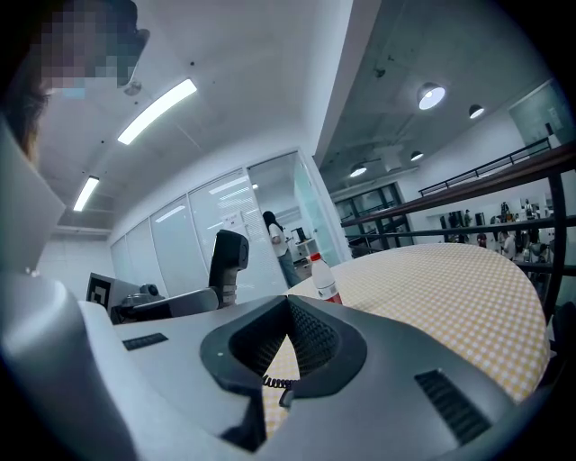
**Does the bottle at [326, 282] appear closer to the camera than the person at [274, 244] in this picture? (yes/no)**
yes

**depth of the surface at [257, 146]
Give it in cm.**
199.8 cm.

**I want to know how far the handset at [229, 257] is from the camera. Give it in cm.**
Around 14.4 cm.

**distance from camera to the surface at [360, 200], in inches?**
Maybe 191.7 in.

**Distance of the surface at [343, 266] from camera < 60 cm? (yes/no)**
no

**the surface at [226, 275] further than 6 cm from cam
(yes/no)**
yes

